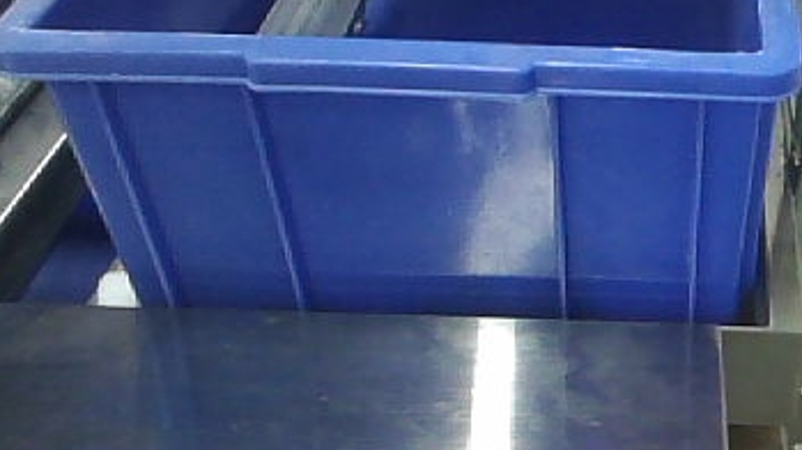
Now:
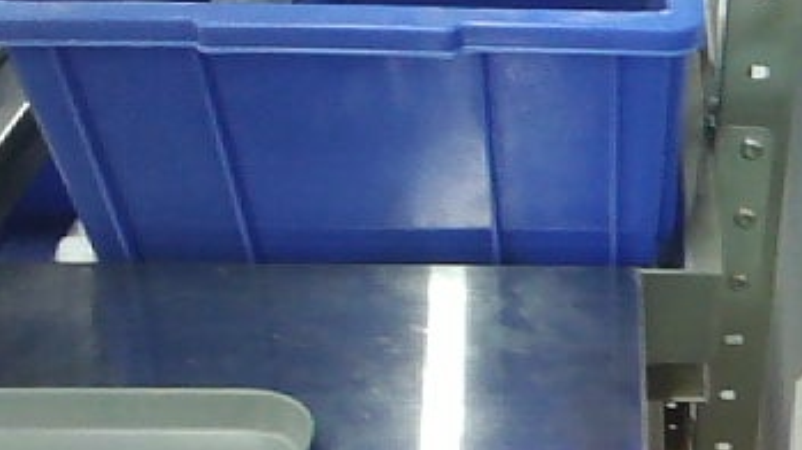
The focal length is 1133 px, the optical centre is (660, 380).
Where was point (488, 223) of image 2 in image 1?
[556, 273]
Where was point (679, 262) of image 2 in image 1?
[760, 319]
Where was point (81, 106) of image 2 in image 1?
[123, 143]
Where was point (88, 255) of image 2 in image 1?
[128, 298]
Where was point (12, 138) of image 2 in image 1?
[51, 168]
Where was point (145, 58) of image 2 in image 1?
[193, 94]
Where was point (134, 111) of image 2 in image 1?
[179, 149]
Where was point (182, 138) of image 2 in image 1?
[230, 179]
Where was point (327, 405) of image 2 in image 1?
out of view
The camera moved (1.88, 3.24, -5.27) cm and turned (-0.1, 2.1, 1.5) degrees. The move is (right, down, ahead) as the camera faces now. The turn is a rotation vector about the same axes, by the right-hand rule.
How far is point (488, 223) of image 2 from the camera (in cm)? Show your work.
Same point in image 1: (556, 273)
Lens distortion: small
With the camera's turn undone = (556, 273) rotated by (0.1, -2.1, -1.5) degrees = (511, 274)
Shift in y = 274 - 223 = 51 px
Pixels from centre = 274 - 380 = -106 px
Depth = (focal length * move down - pixels from centre * move ahead) / shift = (1133 * 3.24 - (-106) * (-5.27)) / 51 = (3670.92 - 558.62) / 51 = 3112.3 / 51 = 61.0 cm
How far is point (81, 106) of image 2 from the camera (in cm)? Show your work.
Same point in image 1: (123, 143)
Lens distortion: small
With the camera's turn undone = (123, 143) rotated by (0.1, -2.1, -1.5) degrees = (65, 151)
Shift in y = 151 - 106 = 45 px
Pixels from centre = 151 - 380 = -229 px
Depth = (focal length * move down - pixels from centre * move ahead) / shift = (1133 * 3.24 - (-229) * (-5.27)) / 45 = (3670.92 - 1206.83) / 45 = 2464.09 / 45 = 54.8 cm
